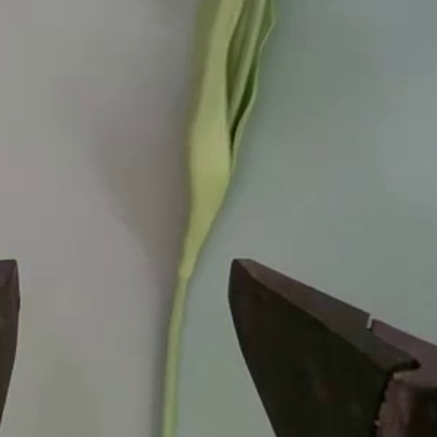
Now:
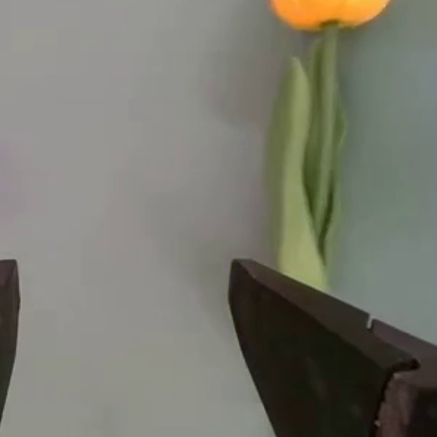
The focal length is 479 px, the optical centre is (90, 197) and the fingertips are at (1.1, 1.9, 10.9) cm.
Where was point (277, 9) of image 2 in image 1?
out of view
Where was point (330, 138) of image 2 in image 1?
[256, 31]
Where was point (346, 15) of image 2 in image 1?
out of view
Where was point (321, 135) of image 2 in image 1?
[249, 27]
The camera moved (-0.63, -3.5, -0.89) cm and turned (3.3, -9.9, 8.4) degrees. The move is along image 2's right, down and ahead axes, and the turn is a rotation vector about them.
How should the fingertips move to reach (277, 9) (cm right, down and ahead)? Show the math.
Same point in image 1: out of view, so can't triangulate
Depth by eye ≈ 14.5 cm
Right of the camera = (x - centre x) · depth / focal length = (277 - 90) · 14.5 / 479 = 5.7 cm
Down from the camera = (y - centre y) · depth / focal length = (9 - 197) · 14.5 / 479 = -5.7 cm
Offset = (right, down, depth) - fingertips = (5.7, -5.7, 14.5) - (1.1, 1.9, 10.9) = (4.6, -7.6, 3.6) cm
Between the fingers? no
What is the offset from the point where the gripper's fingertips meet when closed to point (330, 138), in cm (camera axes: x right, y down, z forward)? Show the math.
Same point in image 1: (256, 31)
Lens distortion: small
Without the rotation = (256, 31) rotated by (-3.3, 9.9, -8.4) degrees = (324, 21)
Disparity in y = 21 - 138 = -117 px
Pixels from centre = 21 - 197 = -176 px
Depth = (focal length · move down - pixels from centre · move ahead) / disparity = (479 · (-3.5) - (-176) · (-0.89)) / (-117) = (-1676.5 - 156.64) / (-117) = -1833.14 / (-117) = 15.7 cm
Right of the camera = (x - centre x) · depth / focal length = (330 - 90) · 15.7 / 479 = 7.9 cm
Down from the camera = (y - centre y) · depth / focal length = (138 - 197) · 15.7 / 479 = -1.9 cm
Offset = (right, down, depth) - fingertips = (7.9, -1.9, 15.7) - (1.1, 1.9, 10.9) = (6.8, -3.8, 4.8) cm
Between the fingers? no
